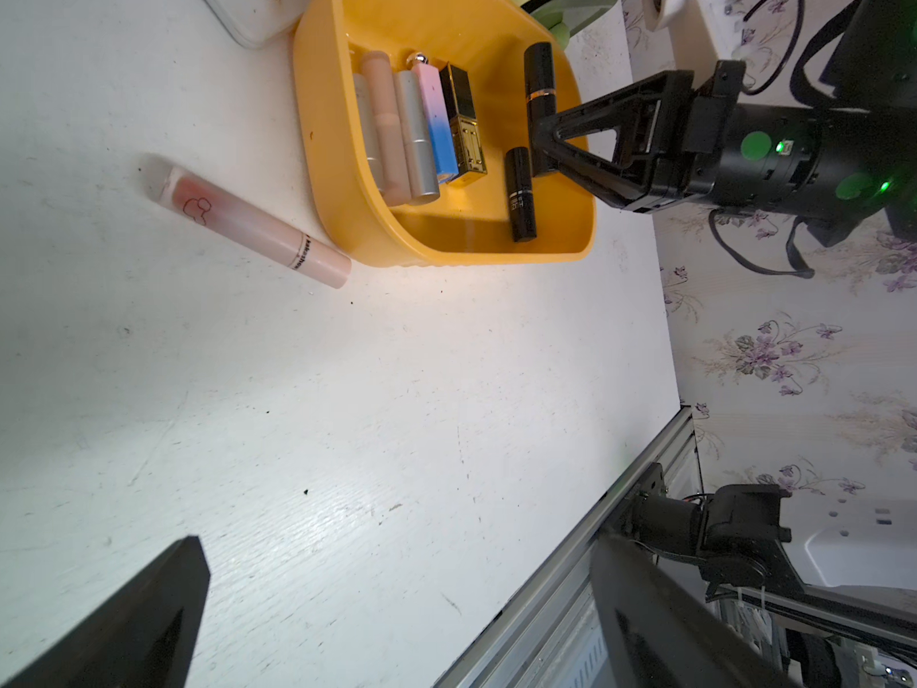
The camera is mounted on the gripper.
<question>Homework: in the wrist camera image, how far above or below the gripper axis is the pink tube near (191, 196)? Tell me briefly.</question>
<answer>2.5 in up in the tool frame.</answer>
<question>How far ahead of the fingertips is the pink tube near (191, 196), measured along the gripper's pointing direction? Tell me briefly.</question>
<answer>4.5 in in the pointing direction.</answer>
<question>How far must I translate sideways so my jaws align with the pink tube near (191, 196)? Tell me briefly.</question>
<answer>Close to 3.8 in to the left.</answer>
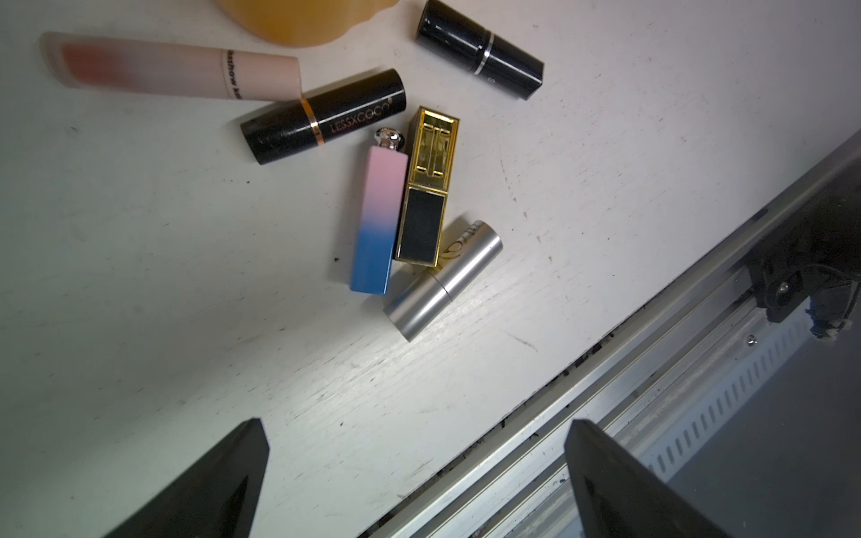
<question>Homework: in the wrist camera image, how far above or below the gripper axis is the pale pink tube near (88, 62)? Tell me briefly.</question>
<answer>4.0 in up in the tool frame.</answer>
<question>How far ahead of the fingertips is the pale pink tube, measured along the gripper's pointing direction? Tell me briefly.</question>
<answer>3.1 in in the pointing direction.</answer>
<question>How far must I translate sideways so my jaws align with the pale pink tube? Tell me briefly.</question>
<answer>Close to 5.3 in to the left.</answer>
